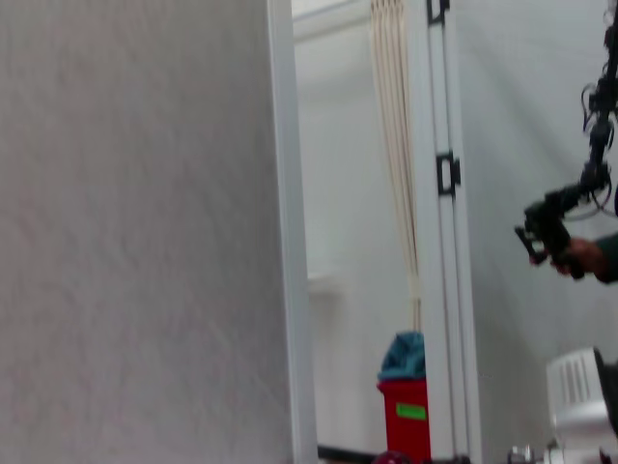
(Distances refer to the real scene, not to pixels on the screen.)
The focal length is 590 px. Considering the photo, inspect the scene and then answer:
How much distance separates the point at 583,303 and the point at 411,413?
518 mm

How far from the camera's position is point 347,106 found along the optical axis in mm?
2067

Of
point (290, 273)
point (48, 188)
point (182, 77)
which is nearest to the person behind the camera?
point (48, 188)

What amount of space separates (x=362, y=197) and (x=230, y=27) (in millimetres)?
1372

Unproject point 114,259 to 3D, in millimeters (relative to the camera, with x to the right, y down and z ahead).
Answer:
(-191, 25, 601)

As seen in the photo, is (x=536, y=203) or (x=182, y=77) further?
(x=536, y=203)

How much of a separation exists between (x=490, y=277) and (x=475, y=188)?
0.221 meters

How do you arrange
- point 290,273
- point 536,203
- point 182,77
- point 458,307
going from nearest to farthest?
point 182,77 → point 290,273 → point 536,203 → point 458,307

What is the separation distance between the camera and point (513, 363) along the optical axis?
1469 millimetres

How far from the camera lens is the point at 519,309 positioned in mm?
1479

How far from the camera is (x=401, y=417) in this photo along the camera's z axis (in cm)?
157.6

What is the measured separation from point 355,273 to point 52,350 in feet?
5.197

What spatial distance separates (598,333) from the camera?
1.482 m

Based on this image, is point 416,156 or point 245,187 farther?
point 416,156

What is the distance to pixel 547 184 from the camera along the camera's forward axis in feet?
4.791

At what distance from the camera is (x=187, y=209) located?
2.209 ft

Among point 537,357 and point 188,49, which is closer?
point 188,49

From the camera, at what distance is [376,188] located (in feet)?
6.625

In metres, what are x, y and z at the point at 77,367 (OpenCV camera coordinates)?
(-0.218, 0.129, 0.575)

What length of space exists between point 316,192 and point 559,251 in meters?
1.201

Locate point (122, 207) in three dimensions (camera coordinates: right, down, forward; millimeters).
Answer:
(-185, -28, 605)

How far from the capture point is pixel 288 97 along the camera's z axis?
80.6cm

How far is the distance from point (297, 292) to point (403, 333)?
90.4cm
